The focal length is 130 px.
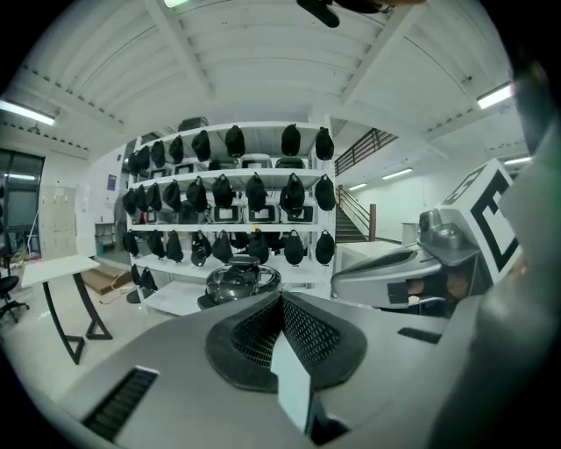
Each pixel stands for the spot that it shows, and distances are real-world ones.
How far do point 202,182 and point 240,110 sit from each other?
1468 mm

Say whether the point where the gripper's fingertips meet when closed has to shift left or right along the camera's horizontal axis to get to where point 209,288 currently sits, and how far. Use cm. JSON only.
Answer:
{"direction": "left", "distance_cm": 20.9}

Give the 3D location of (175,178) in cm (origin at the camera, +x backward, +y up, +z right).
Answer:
(-90.2, 39.7, -84.9)

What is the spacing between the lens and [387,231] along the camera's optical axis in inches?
145.73

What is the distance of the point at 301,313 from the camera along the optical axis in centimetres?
7.5

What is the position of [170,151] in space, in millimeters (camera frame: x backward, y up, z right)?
(-821, 616, -884)

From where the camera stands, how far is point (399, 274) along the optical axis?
0.080m

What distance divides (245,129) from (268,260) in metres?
1.263

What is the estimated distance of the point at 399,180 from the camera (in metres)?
3.219

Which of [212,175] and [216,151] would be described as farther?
[216,151]

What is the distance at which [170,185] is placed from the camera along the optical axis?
0.868 m

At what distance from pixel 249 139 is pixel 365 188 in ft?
17.280

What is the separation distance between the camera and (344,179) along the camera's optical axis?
5.154 metres

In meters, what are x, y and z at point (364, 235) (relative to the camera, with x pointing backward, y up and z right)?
(-3.977, -0.302, 2.849)

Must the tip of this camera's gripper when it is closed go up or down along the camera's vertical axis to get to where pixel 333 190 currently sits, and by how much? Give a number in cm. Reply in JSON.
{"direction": "up", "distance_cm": 30.9}

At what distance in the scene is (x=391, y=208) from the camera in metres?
3.572

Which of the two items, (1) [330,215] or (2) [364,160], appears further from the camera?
(2) [364,160]

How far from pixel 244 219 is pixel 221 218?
220 millimetres

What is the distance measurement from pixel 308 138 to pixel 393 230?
4279mm

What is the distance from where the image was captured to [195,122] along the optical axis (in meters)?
0.950

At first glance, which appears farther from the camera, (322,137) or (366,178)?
(366,178)

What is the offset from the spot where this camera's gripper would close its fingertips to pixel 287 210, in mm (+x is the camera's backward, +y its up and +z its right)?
(-810, 162, 51)

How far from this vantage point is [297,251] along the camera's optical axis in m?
0.902

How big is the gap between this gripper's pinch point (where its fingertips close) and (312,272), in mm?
1091

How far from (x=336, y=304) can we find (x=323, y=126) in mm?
1257

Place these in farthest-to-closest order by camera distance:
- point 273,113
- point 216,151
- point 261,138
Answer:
point 273,113, point 216,151, point 261,138

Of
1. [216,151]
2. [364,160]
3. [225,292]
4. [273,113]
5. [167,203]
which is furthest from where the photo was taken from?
[364,160]
